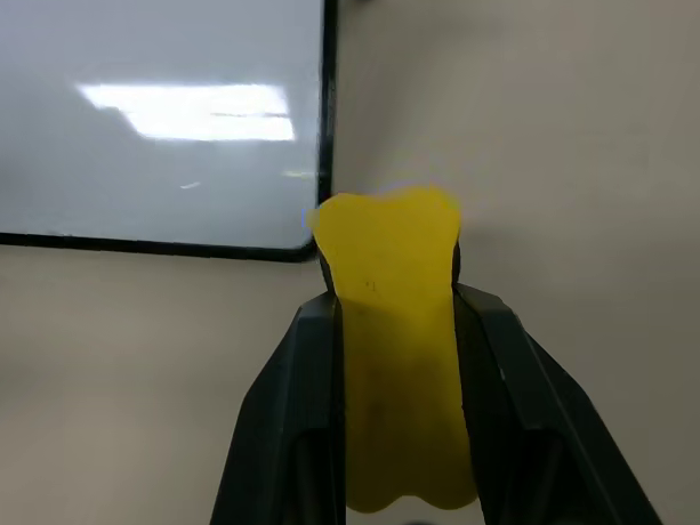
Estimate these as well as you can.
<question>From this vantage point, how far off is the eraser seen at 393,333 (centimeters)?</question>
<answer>approximately 9 cm</answer>
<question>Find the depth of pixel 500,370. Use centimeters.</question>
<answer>approximately 7 cm</answer>
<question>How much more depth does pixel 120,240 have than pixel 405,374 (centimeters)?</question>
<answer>approximately 8 cm</answer>
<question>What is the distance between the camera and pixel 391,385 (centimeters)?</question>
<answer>approximately 9 cm</answer>
